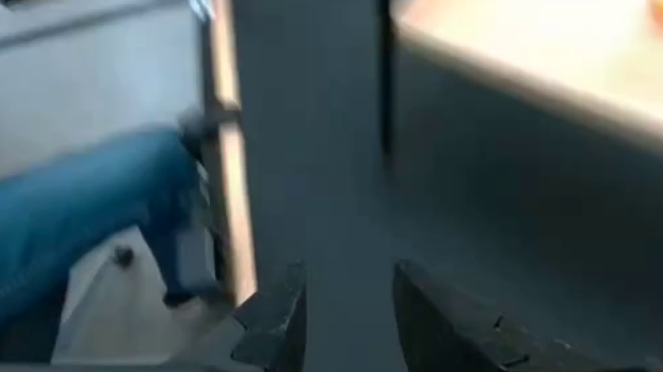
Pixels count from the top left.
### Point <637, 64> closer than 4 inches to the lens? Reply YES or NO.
NO.

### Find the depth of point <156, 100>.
156.2 centimeters.

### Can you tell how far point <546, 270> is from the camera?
32.4 centimeters.

